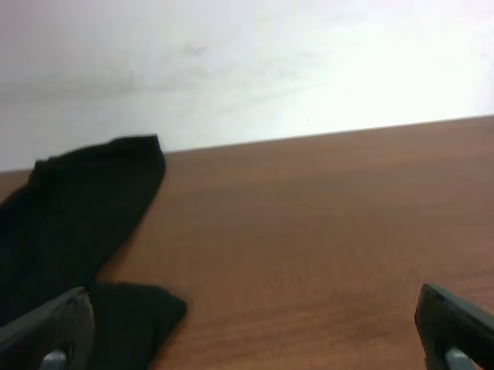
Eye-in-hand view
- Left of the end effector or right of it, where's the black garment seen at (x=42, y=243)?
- left
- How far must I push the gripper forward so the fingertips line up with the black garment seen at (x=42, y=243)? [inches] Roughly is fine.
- 10 inches
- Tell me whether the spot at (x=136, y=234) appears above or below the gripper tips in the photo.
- above
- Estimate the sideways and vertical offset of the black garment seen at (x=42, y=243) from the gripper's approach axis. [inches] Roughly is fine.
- left: 10 inches; down: 6 inches
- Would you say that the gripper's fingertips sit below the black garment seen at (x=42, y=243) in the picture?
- yes
